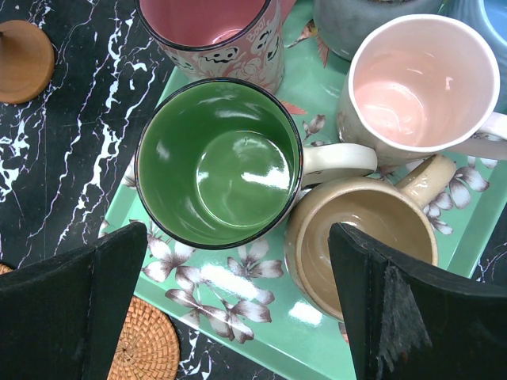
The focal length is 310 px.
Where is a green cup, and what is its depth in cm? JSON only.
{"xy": [224, 164], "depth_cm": 28.0}
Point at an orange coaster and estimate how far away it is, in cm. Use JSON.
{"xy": [27, 55], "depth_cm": 32.6}
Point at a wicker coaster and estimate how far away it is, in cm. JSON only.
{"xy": [146, 354], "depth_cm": 29.2}
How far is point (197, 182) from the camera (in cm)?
27.9
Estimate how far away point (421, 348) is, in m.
0.072
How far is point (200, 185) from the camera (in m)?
0.280
